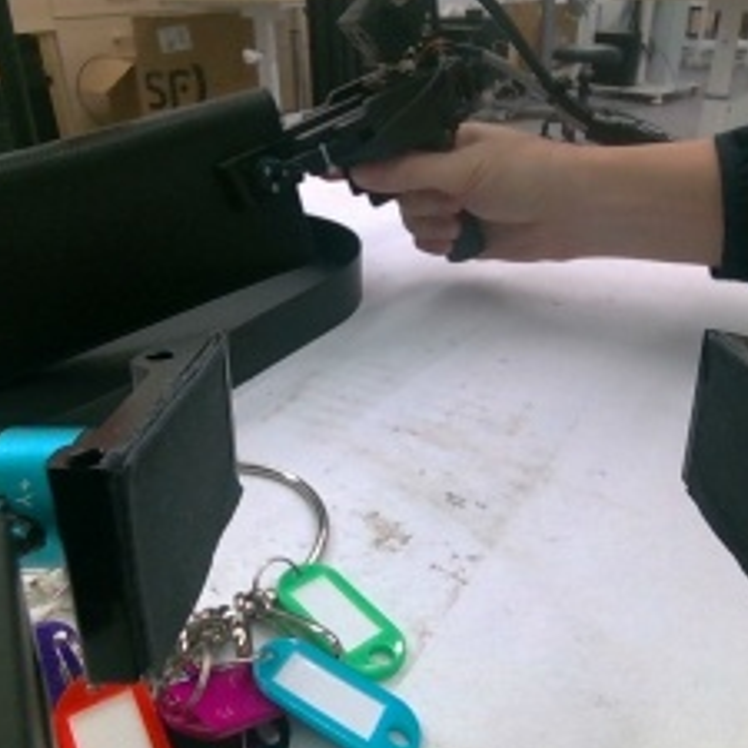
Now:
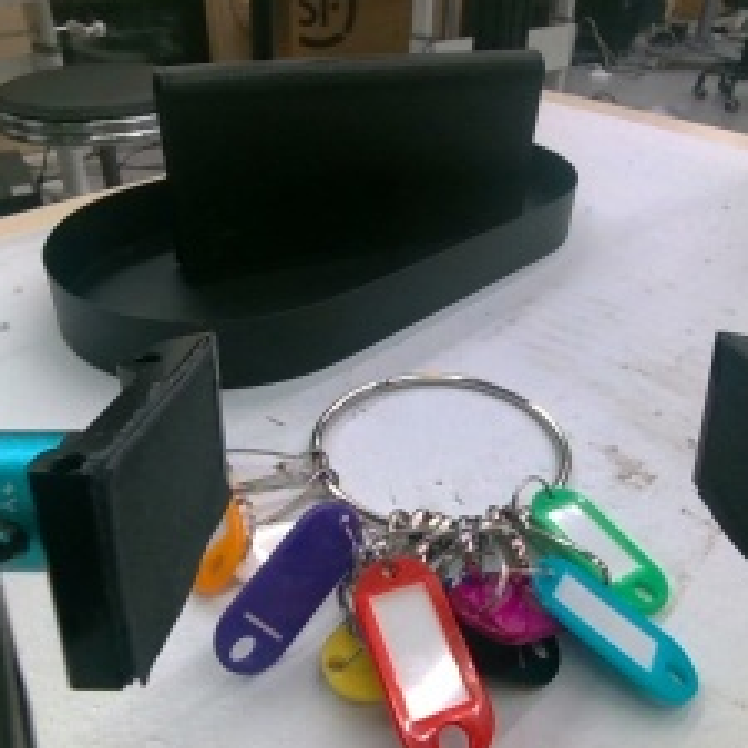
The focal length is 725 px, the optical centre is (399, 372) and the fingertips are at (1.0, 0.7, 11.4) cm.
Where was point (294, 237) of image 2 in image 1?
[68, 339]
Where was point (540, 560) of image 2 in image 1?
[264, 644]
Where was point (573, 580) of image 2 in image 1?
[301, 657]
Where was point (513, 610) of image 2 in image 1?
[225, 702]
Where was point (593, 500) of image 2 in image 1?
[343, 570]
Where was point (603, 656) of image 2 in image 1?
[320, 732]
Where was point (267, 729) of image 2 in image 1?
out of view
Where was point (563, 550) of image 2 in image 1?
[300, 627]
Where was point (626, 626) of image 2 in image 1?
[353, 695]
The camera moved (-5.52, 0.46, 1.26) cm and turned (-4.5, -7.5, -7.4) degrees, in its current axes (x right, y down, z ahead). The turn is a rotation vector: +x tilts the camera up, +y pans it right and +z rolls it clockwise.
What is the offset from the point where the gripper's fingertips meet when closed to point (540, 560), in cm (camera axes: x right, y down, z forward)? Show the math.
In image 1: (264, 644)
Lens distortion: small
Without the rotation = (264, 644) rotated by (4.5, 7.5, 7.4) degrees = (334, 564)
Disparity in x = 334 - 540 = -206 px
Pixels from centre = 334 - 399 = -65 px
Depth = (focal length * move right - pixels from centre * move ahead) / disparity = (725 * (-5.52) - (-65) * 1.26) / (-206) = (-4002 - (-81.9)) / (-206) = -3920.1 / (-206) = 19.0 cm
Right of the camera = (x - centre x) * depth / focal length = (540 - 399) * 19.0 / 725 = 3.7 cm
Down from the camera = (y - centre y) * depth / focal length = (560 - 372) * 19.0 / 725 = 4.9 cm
Offset = (right, down, depth) - fingertips = (3.7, 4.9, 19.0) - (1.0, 0.7, 11.4) = (2.7, 4.2, 7.6) cm
Between the fingers? no
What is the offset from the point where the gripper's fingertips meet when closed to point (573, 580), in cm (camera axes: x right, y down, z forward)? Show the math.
In image 1: (301, 657)
Lens distortion: small
Without the rotation = (301, 657) rotated by (4.5, 7.5, 7.4) degrees = (367, 582)
Disparity in x = 367 - 573 = -206 px
Pixels from centre = 367 - 399 = -32 px
Depth = (focal length * move right - pixels from centre * move ahead) / disparity = (725 * (-5.52) - (-32) * 1.26) / (-206) = (-4002 - (-40.32)) / (-206) = -3961.68 / (-206) = 19.2 cm
Right of the camera = (x - centre x) * depth / focal length = (573 - 399) * 19.2 / 725 = 4.6 cm
Down from the camera = (y - centre y) * depth / focal length = (580 - 372) * 19.2 / 725 = 5.5 cm
Offset = (right, down, depth) - fingertips = (4.6, 5.5, 19.2) - (1.0, 0.7, 11.4) = (3.6, 4.8, 7.8) cm
Between the fingers? no
